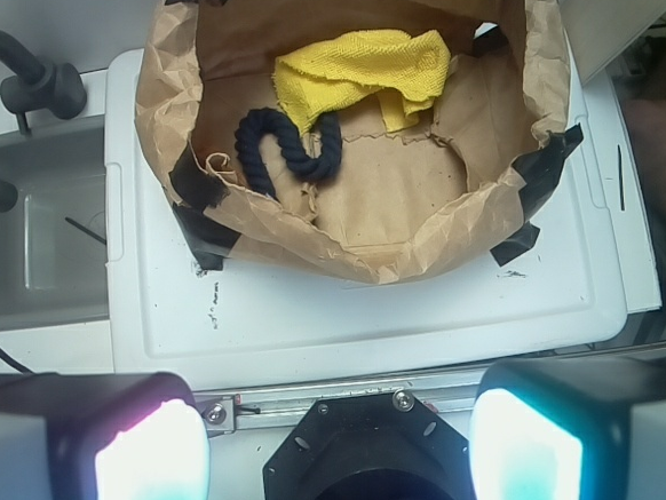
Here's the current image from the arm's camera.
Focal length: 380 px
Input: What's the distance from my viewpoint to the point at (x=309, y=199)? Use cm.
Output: 28.8
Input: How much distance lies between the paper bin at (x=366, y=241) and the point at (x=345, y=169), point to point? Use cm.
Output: 6.0
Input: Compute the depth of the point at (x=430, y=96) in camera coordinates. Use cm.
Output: 28.0
